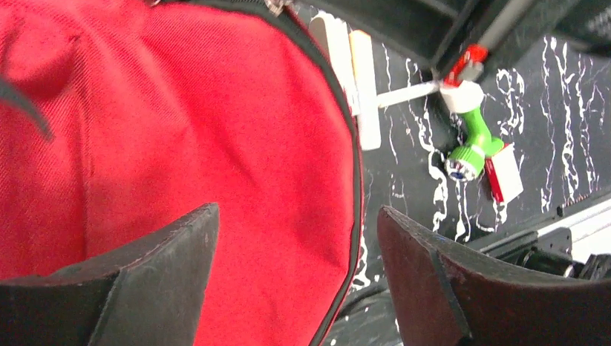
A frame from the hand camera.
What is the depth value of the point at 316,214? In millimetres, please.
Around 215 millimetres.

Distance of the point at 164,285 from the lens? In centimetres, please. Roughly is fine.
Around 9 centimetres.

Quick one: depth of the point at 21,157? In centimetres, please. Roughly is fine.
Around 15 centimetres.

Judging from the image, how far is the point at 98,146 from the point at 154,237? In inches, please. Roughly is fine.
Around 4 inches.

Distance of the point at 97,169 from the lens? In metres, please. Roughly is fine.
Around 0.18 metres.

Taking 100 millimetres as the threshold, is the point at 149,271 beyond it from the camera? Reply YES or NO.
NO.

